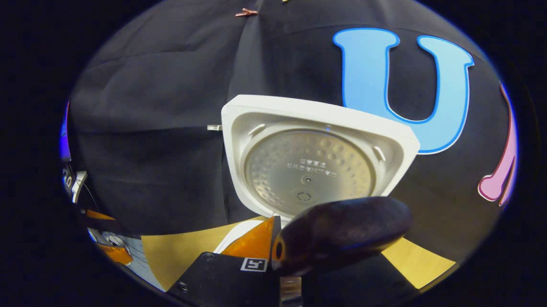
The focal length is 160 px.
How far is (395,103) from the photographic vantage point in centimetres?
21.5

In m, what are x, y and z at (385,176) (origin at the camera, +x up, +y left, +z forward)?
(-0.031, -0.130, 0.144)

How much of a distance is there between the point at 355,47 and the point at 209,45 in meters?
0.477

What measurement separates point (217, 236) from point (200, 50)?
2.223ft

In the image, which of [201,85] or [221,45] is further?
[201,85]

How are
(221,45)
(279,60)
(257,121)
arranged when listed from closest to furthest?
(257,121) → (279,60) → (221,45)

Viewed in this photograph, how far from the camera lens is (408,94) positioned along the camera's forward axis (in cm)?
18.0

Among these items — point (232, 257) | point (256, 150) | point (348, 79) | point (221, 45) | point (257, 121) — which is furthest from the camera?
point (221, 45)

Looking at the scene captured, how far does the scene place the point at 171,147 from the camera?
575 millimetres

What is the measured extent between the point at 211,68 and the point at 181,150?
1.343 ft

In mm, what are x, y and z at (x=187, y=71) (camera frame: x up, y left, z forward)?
(393, 377, 488)

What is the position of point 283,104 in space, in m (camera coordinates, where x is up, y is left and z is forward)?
(0.053, -0.009, 0.141)

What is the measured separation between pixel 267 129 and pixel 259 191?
117 millimetres

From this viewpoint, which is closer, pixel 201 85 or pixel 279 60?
pixel 279 60

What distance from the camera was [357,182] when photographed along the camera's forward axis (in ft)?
0.536

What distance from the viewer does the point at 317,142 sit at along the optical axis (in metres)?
0.152

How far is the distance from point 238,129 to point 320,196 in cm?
14.3

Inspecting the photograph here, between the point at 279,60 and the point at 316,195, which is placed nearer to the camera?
the point at 316,195

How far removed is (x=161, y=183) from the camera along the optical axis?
20.43 inches

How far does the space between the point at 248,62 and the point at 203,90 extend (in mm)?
228

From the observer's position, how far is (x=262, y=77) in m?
0.426

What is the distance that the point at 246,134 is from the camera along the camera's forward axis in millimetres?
172

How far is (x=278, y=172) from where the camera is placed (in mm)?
193
